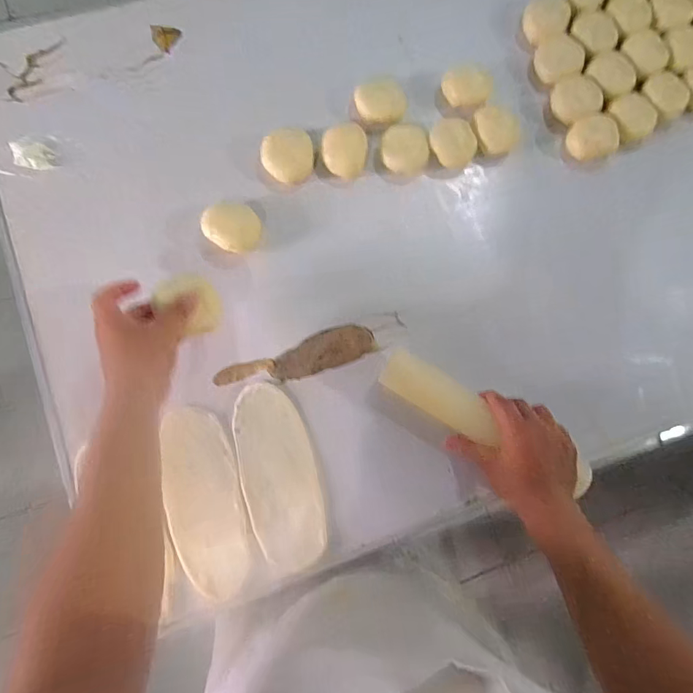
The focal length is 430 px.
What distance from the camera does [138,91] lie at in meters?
0.589

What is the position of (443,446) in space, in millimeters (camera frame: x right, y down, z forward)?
(114, 117, 502)

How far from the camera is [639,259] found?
59.1 centimetres

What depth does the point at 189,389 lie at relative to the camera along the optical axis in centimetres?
51.9

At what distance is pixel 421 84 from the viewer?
0.613m

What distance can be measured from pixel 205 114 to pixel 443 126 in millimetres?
324

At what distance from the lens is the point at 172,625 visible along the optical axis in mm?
471

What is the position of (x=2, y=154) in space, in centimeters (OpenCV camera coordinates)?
(-43.5, -24.3, 54.1)

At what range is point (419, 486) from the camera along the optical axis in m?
0.502

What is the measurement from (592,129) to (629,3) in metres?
0.220

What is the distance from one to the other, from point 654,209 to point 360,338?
443 millimetres

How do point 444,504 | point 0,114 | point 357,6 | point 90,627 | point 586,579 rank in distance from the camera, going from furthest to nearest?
point 357,6
point 0,114
point 444,504
point 586,579
point 90,627

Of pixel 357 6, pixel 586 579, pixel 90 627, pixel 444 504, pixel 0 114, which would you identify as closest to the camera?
pixel 90 627

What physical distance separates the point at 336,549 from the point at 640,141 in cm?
67.6

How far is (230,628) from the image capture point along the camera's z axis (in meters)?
0.505

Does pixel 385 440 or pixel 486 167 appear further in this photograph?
pixel 486 167

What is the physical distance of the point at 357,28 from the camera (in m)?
0.617

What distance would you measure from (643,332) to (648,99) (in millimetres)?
330

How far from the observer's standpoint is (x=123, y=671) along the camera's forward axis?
1.022 feet

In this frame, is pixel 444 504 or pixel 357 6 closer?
pixel 444 504

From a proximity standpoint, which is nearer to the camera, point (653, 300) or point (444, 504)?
point (444, 504)

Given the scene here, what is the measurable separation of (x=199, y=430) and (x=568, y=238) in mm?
566

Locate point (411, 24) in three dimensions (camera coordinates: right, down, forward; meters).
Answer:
(0.096, -0.474, 0.632)
